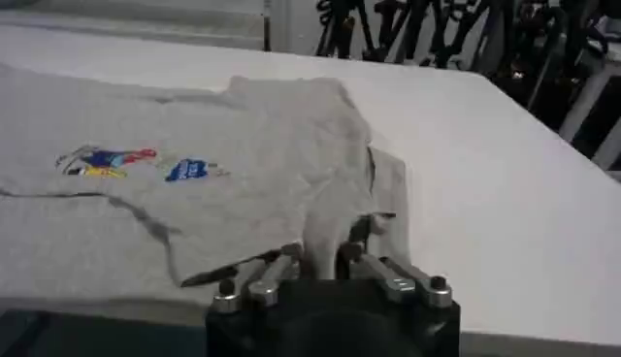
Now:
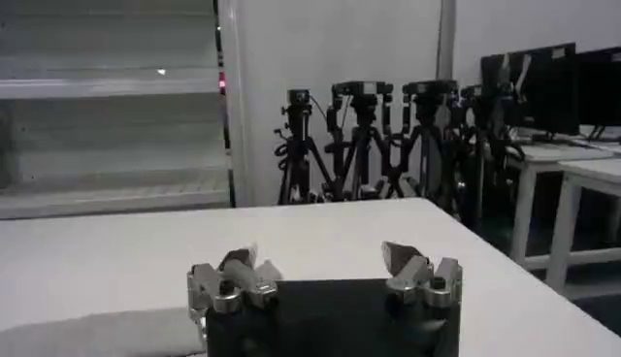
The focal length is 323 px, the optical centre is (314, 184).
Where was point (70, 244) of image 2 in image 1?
[101, 59]
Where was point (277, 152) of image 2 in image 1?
[319, 6]
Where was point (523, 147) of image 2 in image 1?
[609, 42]
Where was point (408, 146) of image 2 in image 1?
[468, 23]
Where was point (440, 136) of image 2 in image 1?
[511, 12]
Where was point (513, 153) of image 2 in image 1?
[594, 47]
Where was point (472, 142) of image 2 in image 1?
[550, 24]
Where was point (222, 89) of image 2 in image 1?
out of view
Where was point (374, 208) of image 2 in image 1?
[419, 74]
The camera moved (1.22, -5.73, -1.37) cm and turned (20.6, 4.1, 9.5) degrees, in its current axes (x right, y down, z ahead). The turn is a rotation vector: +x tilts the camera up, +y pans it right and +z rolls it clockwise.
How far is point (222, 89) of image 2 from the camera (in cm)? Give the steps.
Same point in image 1: out of view, so can't triangulate
Depth by eye ≈ 91.3 cm
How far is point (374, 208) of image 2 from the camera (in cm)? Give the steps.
Same point in image 1: (419, 74)
Lens distortion: small
With the camera's turn undone = (419, 74) rotated by (-20.6, -4.1, -9.5) degrees = (380, 182)
Disparity in y = 182 - 208 = -26 px
Pixels from centre = 182 - 184 = -2 px
Depth = (focal length · move down - pixels from centre · move ahead) / disparity = (323 · (-5.73) - (-2) · (-1.37)) / (-26) = (-1850.79 - 2.74) / (-26) = -1853.53 / (-26) = 71.3 cm
